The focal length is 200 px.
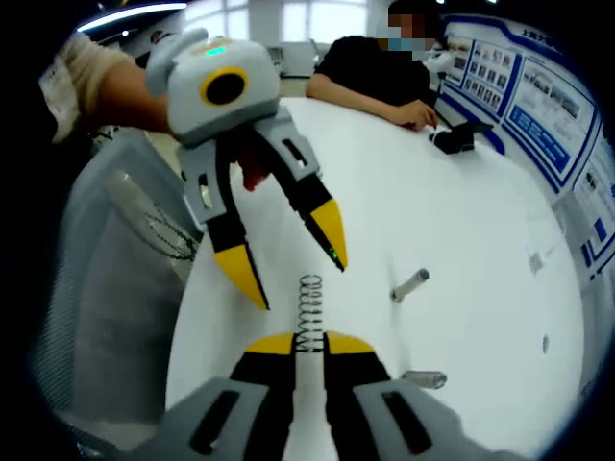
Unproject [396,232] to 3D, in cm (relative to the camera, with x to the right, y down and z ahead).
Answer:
(10.8, -0.5, 24.0)

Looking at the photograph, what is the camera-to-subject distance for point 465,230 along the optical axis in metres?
0.250

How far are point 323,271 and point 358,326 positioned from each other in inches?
2.64

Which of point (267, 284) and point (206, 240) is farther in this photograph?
point (206, 240)

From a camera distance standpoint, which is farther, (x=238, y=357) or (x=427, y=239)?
(x=427, y=239)

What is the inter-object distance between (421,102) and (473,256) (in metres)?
0.437

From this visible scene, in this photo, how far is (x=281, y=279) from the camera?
19.9cm

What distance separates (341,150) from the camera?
33.7 centimetres

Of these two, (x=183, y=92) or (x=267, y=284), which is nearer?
(x=183, y=92)

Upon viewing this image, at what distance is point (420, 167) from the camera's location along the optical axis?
331 millimetres

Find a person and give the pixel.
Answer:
(375, 67)

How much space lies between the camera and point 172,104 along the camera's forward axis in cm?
7.3

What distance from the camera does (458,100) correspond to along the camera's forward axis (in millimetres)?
2090

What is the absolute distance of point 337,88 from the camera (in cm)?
45.3

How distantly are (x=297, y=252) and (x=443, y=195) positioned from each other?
26.9 centimetres

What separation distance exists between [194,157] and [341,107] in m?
0.502

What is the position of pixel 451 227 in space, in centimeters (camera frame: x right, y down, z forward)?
(21.2, -1.5, 25.2)

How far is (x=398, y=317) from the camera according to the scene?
18.1 centimetres
